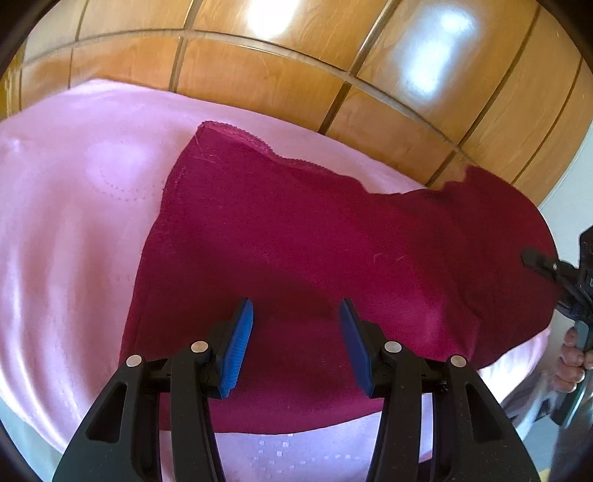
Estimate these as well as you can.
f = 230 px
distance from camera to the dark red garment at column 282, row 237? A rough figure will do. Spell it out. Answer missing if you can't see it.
sixteen centimetres
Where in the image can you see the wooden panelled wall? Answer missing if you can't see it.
column 297, row 67
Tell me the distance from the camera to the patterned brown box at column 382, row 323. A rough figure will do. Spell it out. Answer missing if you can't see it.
missing
